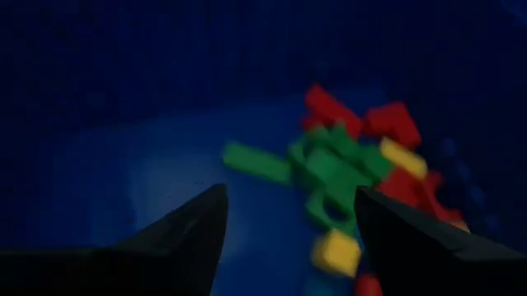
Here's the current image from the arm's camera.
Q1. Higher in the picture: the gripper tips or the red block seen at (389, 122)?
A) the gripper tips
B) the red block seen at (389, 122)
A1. B

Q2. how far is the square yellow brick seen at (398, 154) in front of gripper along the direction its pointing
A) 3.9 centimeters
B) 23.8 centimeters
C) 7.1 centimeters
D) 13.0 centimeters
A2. B

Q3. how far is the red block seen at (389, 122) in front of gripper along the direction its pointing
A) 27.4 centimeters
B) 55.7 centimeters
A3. A

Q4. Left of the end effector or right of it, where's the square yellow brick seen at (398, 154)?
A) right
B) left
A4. A

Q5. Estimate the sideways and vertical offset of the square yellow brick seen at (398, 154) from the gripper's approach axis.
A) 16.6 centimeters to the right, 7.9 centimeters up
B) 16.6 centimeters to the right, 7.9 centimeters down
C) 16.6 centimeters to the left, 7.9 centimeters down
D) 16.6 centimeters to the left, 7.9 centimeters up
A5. B

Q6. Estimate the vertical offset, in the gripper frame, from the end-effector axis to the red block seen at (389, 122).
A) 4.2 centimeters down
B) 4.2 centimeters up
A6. A

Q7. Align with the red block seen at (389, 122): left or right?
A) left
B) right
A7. B

